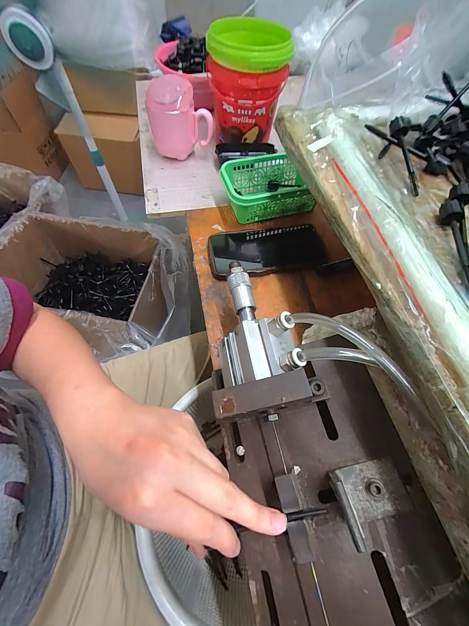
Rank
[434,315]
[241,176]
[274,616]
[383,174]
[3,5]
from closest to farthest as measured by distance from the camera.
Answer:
[434,315], [274,616], [383,174], [241,176], [3,5]

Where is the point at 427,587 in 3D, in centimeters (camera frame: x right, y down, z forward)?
(12.9, 18.3, 16.5)

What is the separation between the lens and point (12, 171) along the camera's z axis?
889 millimetres

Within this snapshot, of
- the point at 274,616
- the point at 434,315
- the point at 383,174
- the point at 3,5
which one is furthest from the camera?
the point at 3,5

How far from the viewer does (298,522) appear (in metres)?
0.171

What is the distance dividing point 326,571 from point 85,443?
195 mm

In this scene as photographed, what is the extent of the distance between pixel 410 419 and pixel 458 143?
26.4cm

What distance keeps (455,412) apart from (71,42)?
229.2 centimetres

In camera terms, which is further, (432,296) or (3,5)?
(3,5)

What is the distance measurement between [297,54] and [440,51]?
56.0 centimetres

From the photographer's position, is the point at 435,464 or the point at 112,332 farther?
the point at 112,332

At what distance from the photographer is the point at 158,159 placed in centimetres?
48.1

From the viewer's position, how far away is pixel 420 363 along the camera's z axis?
0.506 feet

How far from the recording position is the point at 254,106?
41.0 centimetres

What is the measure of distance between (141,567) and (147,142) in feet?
2.311

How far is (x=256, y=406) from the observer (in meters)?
0.172

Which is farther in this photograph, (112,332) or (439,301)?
(112,332)

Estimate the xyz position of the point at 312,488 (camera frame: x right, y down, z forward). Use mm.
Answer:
(64, 143, 202)

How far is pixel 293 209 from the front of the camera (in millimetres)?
398

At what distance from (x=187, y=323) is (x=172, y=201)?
353mm

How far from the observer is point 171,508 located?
5.33 inches

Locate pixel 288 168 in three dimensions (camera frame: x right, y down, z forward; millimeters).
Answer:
(91, -240, 412)

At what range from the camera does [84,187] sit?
1.482 meters
